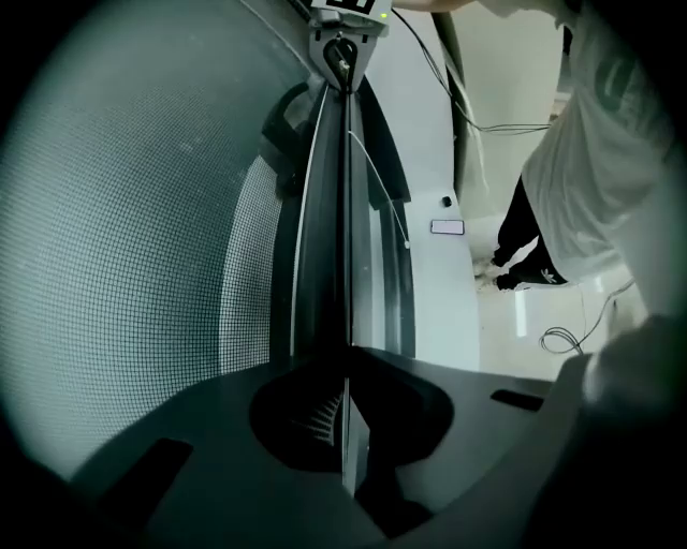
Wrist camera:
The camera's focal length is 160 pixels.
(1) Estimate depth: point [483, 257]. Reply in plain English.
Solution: Point [483, 257] lies at roughly 87.2 centimetres from the camera.
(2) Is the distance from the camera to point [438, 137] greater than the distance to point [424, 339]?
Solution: no
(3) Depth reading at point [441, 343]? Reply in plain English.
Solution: The estimated depth of point [441, 343] from the camera is 63.1 centimetres.
